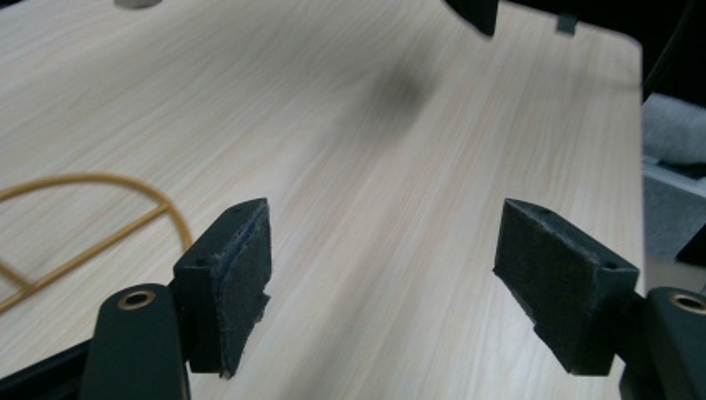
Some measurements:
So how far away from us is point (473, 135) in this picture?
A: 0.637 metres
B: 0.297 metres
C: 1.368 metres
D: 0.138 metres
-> B
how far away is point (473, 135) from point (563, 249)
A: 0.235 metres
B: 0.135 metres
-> A
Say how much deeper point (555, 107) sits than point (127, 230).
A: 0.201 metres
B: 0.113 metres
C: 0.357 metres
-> B
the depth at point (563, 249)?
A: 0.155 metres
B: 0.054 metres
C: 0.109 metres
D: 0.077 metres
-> D
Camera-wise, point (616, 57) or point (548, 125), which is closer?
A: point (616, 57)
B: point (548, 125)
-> B
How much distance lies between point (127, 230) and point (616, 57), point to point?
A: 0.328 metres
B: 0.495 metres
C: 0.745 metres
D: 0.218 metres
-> B
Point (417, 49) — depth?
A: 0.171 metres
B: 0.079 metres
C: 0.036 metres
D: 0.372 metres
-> D
